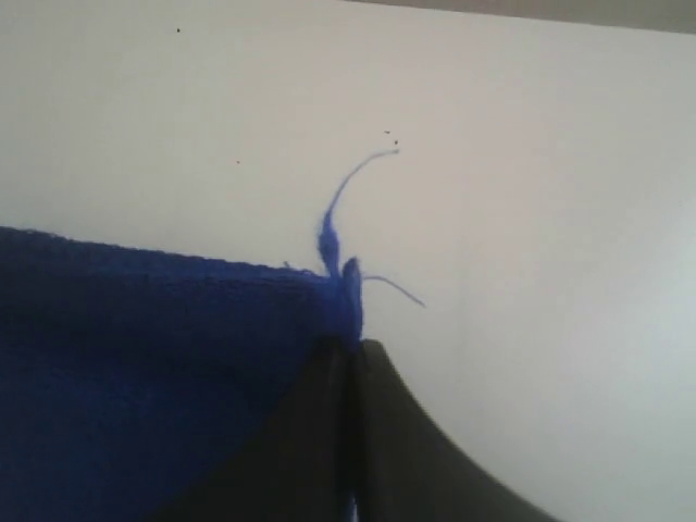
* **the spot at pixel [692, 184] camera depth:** 0.20 meters
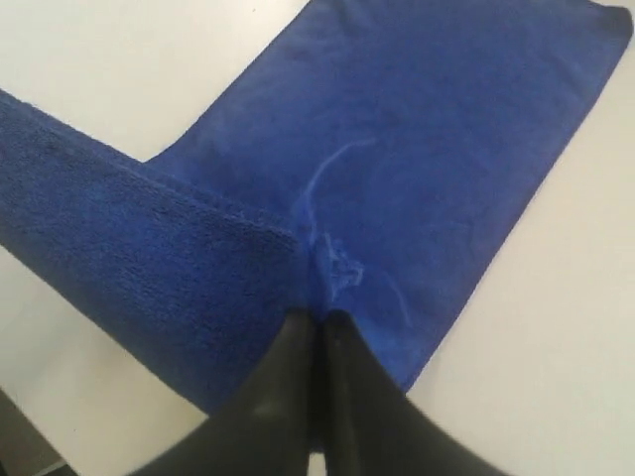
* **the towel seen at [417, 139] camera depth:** 0.42 meters
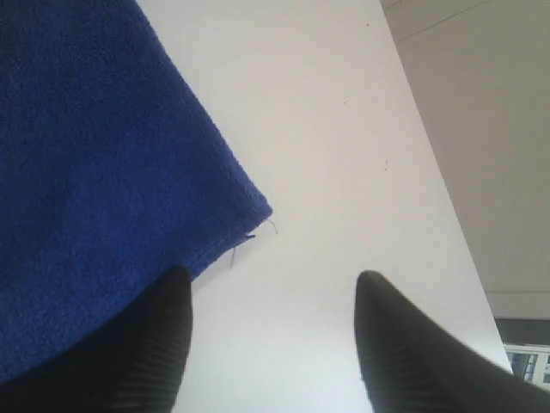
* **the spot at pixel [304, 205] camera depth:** 0.25 meters
